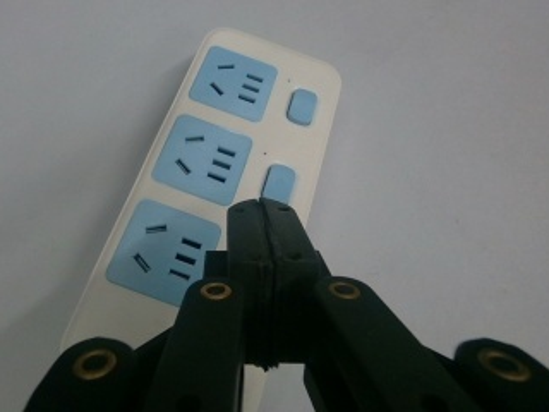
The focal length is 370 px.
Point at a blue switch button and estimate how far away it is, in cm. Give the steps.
Position in the image: (278, 182)
Opposite edges: (265, 178), (291, 187)
Apparent size = √((291 - 265)² + (187 - 178)²) = 28 px
True size ≈ 1.2 cm
Depth = focal length · true size / apparent size = 370 · 1.2 / 28 = 15.9 cm
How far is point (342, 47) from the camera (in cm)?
22.7
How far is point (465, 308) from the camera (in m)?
0.18
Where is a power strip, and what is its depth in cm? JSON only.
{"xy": [203, 172], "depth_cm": 15.2}
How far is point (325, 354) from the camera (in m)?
0.07
